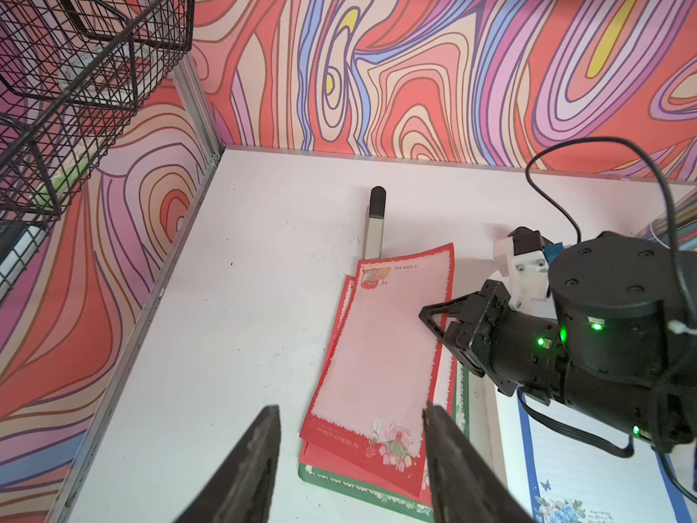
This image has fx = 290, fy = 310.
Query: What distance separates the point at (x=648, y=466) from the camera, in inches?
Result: 14.4in.
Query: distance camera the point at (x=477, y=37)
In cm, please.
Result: 49.5cm.
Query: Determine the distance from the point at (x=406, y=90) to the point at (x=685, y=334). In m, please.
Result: 0.553m.
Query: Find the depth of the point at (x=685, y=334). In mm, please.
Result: 139mm.
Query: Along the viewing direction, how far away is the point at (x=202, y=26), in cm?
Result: 49.3cm.
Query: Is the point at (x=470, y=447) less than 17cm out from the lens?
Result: Yes.
